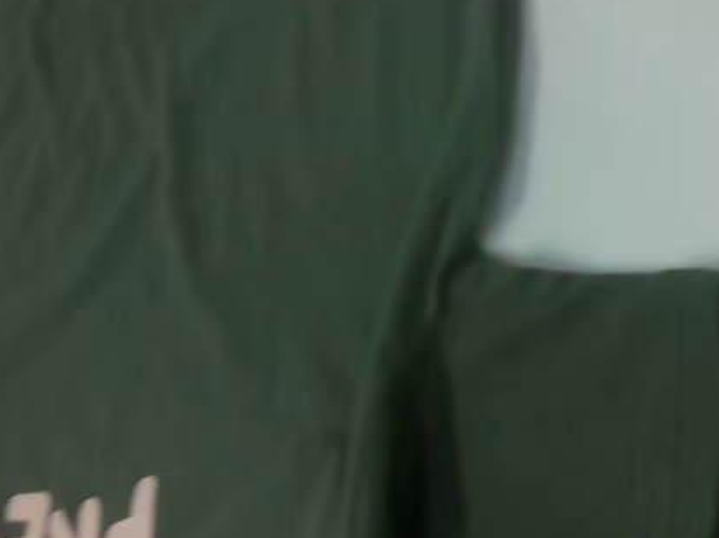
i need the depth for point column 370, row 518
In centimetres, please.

32.7 centimetres

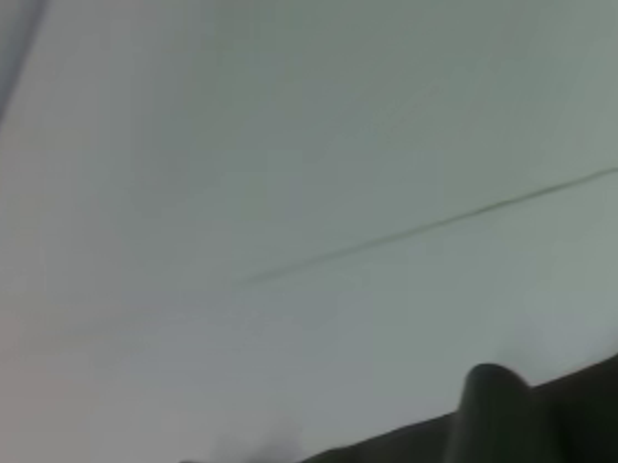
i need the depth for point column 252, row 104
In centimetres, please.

73.1 centimetres

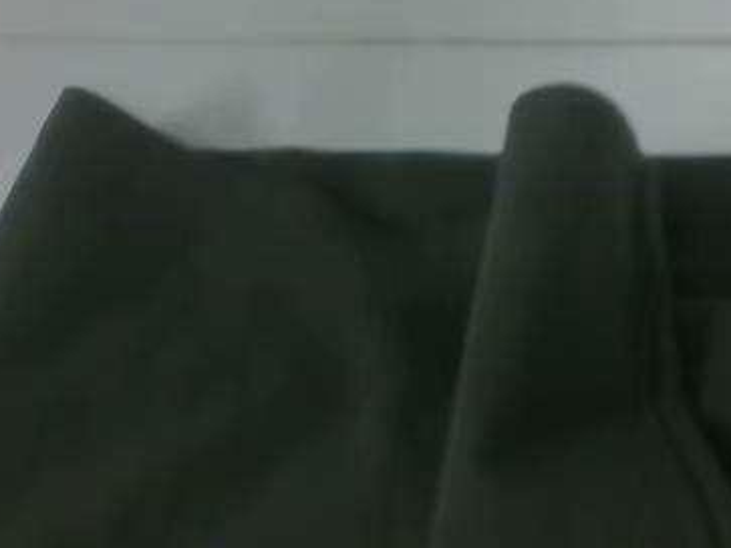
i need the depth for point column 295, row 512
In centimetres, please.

30.1 centimetres

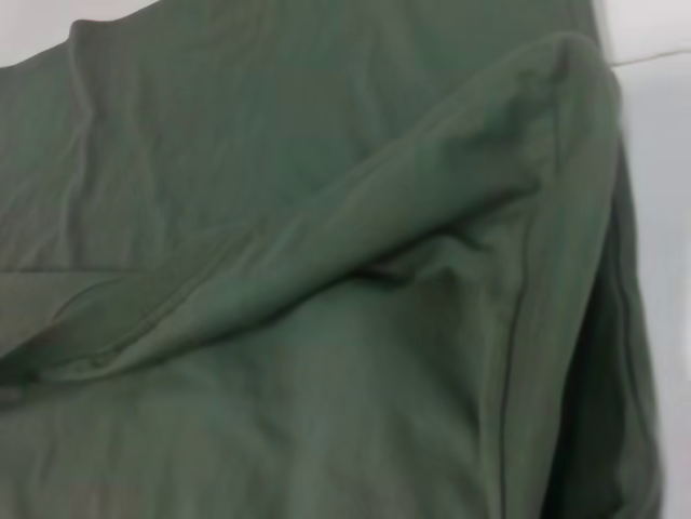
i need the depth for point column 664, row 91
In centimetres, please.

27.6 centimetres

